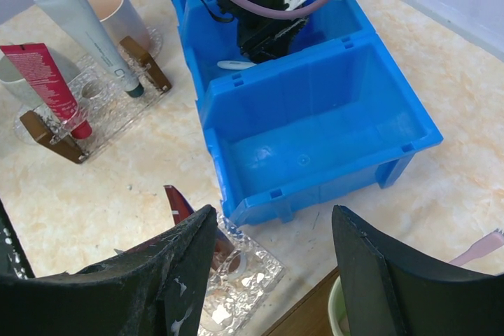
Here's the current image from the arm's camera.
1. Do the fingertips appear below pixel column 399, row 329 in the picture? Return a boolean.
False.
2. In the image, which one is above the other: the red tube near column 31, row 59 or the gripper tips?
The red tube near column 31, row 59 appears above the gripper tips in the image.
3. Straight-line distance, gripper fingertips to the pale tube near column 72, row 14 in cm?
Around 37.5 cm, I'd say.
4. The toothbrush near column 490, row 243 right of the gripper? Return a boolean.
true
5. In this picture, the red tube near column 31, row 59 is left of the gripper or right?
I'm going with left.
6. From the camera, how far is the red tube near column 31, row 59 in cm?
Approximately 35.3 cm.
